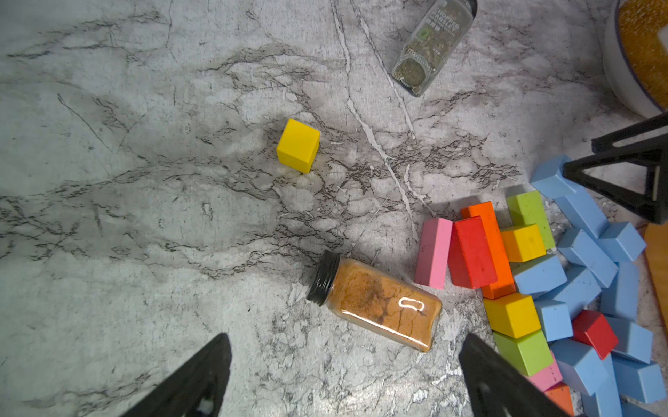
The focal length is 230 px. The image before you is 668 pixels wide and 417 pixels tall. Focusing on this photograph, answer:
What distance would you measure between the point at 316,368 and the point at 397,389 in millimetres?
77

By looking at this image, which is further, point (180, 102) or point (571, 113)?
point (571, 113)

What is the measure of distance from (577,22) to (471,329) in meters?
0.410

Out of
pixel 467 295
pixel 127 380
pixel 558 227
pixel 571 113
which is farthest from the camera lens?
pixel 571 113

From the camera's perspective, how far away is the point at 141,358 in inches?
7.16

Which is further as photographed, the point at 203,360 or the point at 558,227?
the point at 558,227

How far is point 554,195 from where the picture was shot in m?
0.264

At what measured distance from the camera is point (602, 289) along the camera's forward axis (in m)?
0.266

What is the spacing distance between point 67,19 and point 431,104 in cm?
35.0

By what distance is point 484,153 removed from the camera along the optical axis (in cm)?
26.3

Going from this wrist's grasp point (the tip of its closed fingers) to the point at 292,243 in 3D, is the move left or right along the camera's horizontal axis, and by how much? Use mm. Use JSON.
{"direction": "left", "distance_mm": 44}

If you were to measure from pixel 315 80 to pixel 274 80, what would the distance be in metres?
0.040

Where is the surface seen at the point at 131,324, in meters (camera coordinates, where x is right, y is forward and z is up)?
(-0.165, 0.184, -0.083)

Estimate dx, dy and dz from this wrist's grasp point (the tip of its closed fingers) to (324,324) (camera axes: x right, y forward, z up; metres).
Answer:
(-0.015, 0.113, -0.043)

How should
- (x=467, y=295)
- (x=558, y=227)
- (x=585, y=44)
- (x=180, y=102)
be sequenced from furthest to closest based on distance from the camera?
(x=585, y=44)
(x=558, y=227)
(x=467, y=295)
(x=180, y=102)

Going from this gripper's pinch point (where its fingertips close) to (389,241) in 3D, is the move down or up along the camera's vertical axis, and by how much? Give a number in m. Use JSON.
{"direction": "up", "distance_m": 0.024}

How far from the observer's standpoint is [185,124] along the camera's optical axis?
0.212 m

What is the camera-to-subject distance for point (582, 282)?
24.7cm

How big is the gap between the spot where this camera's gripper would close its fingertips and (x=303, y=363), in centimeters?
13.1

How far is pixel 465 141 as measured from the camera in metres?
0.260

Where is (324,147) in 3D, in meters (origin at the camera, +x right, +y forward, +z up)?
(-0.016, 0.232, 0.060)

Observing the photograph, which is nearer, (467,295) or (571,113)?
(467,295)

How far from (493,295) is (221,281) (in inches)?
9.92

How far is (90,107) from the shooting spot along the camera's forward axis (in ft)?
0.659

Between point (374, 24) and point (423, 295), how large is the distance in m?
0.273

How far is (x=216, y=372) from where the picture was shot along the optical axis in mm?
85

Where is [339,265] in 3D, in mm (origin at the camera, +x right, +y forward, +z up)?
(-1, 181, -39)
